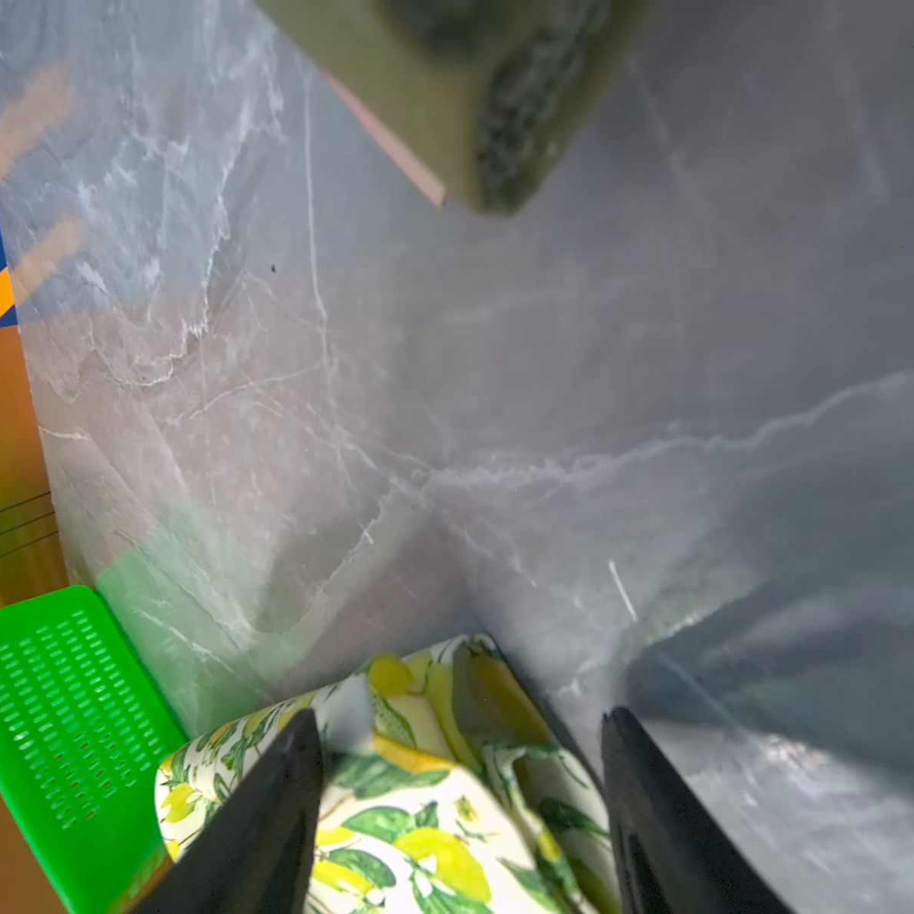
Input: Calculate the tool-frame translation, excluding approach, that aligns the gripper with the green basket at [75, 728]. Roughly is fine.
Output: It's 277 millimeters to the left and 254 millimeters down in the gripper's frame.
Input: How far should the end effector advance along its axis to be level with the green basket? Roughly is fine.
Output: 186 millimeters or so.
